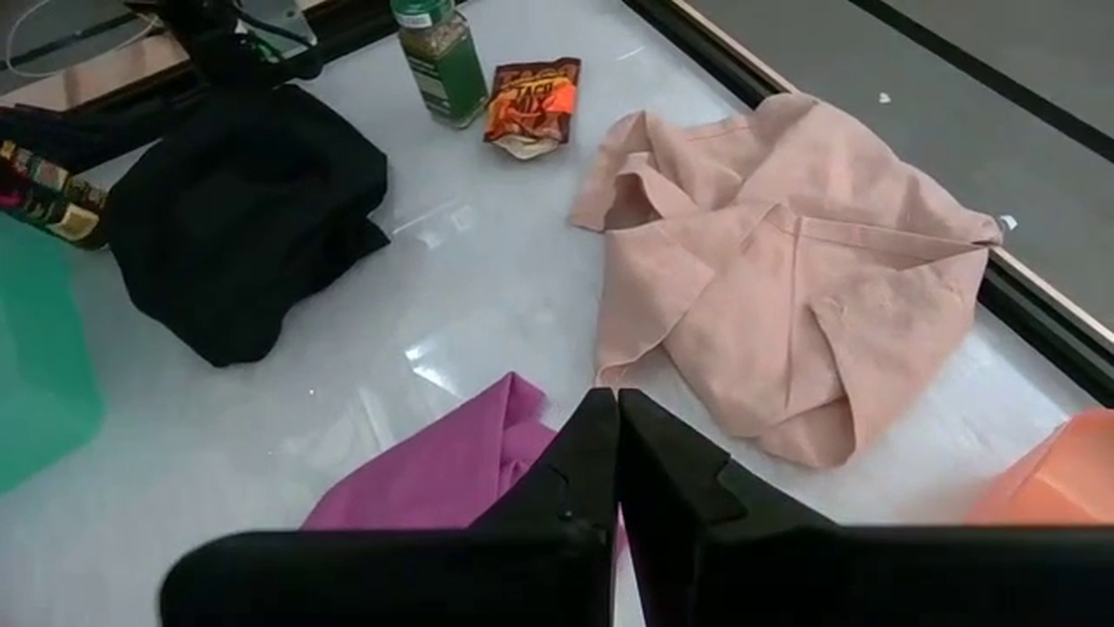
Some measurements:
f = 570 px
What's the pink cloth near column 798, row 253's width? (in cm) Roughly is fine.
26
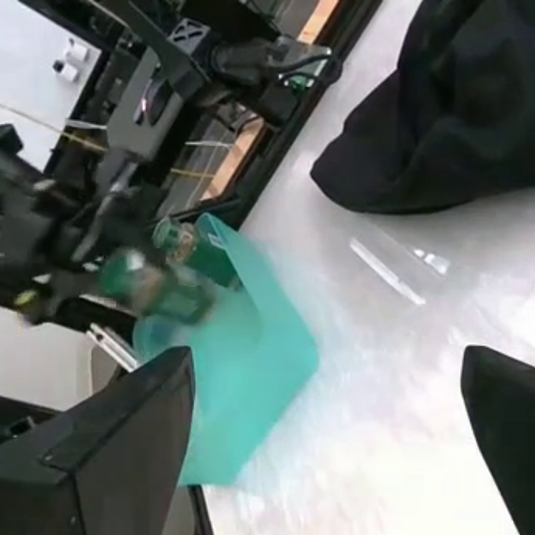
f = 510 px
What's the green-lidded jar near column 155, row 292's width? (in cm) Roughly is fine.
4
